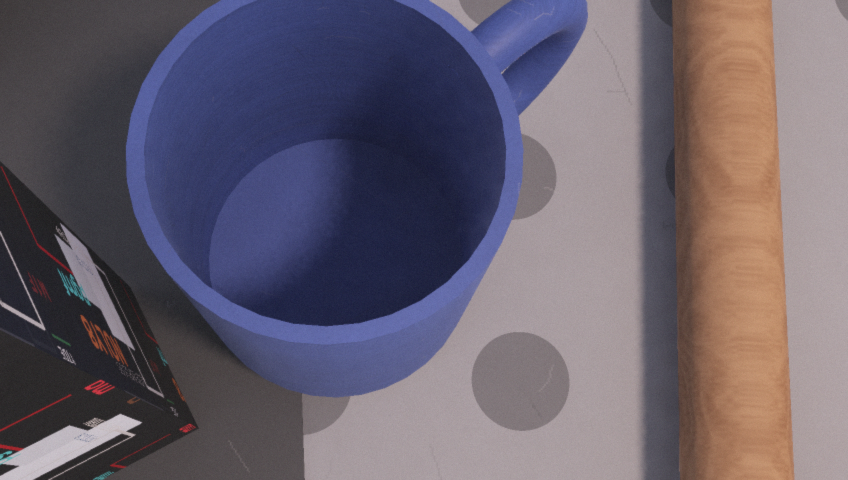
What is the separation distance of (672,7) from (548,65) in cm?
5.8

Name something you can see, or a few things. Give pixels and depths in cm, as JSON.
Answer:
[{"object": "mug", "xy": [338, 173], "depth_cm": 24.2}]

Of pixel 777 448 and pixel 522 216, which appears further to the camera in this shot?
pixel 522 216

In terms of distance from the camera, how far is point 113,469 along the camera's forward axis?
217 mm

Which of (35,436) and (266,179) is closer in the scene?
(35,436)

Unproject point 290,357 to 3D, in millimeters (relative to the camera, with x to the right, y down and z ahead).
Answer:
(-24, 21, 174)

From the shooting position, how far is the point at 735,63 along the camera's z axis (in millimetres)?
235

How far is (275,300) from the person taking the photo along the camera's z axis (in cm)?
23.2

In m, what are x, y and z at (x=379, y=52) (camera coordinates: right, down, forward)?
(-0.009, -0.038, 0.195)

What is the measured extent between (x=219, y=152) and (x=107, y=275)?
0.036 metres

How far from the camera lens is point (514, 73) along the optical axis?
224 mm

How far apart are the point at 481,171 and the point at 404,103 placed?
2.9cm

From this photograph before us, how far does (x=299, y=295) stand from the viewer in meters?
0.233

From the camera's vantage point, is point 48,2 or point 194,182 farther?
point 48,2

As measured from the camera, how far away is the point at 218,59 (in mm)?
181

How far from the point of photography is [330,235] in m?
0.237

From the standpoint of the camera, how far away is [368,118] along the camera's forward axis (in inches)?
9.02

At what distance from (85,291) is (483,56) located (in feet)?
0.264
